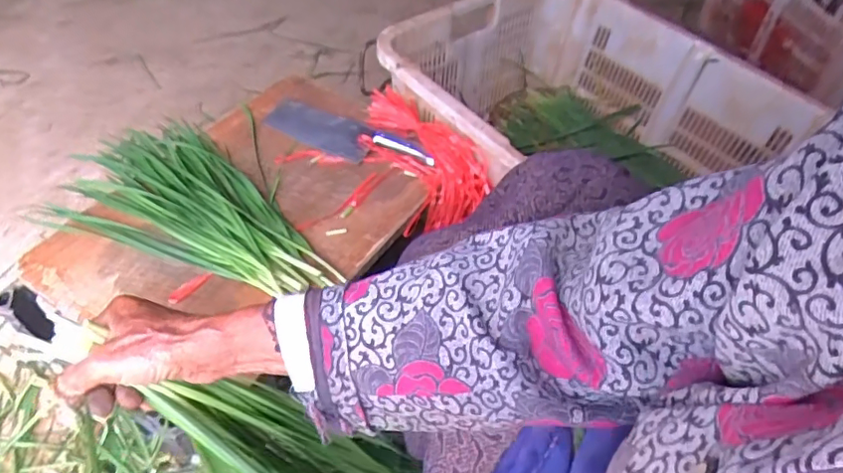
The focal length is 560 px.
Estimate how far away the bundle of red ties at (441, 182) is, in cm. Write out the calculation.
Edge pixels: (374, 91), (471, 213)
Actual span across the line of sight ≈ 23.8 cm
Span in the image = √((471 - 374)² + (213 - 91)²) = 156 px
Depth = focal length × actual span / span in the image = 560 × 23.8 / 156 = 85.4 cm
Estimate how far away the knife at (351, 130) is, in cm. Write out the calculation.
Edge pixels: (270, 113), (433, 167)
Actual span across the line of sight ≈ 26.8 cm
Span in the image = √((433 - 270)² + (167 - 113)²) = 172 px
Depth = focal length × actual span / span in the image = 560 × 26.8 / 172 = 87.3 cm
